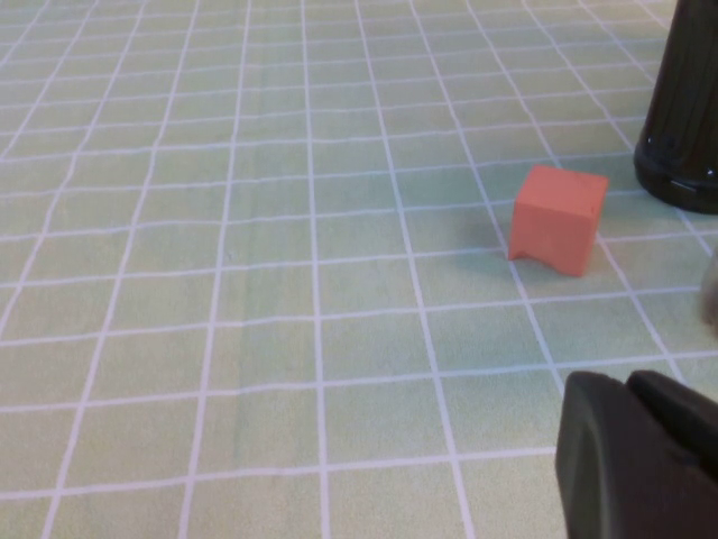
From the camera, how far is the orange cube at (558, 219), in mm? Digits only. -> 305
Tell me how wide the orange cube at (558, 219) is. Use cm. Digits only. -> 3.7
